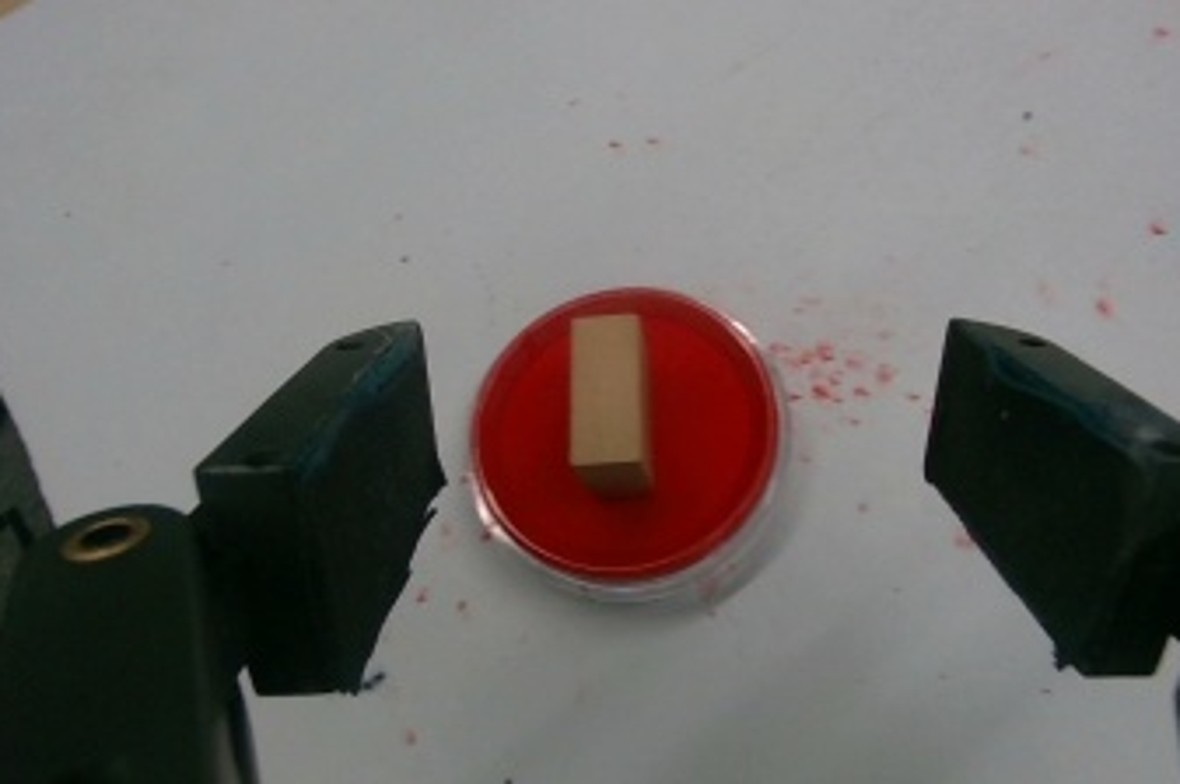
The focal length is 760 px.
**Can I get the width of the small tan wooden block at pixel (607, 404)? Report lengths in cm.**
1.7

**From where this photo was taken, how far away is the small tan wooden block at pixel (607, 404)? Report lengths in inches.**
6.4

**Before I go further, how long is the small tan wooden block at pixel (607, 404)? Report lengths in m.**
0.040

